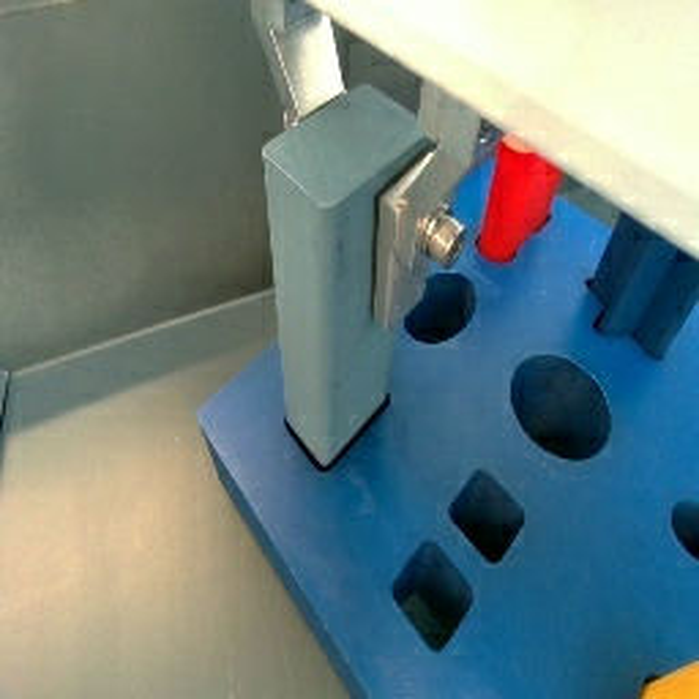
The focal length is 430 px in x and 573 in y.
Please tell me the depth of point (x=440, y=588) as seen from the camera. 17.5 cm
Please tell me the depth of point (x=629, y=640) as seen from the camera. 14.4 cm
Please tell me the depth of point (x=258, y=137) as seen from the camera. 26.1 cm
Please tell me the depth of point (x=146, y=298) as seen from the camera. 27.8 cm
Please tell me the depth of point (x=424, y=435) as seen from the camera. 18.4 cm
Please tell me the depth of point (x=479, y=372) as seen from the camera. 20.0 cm
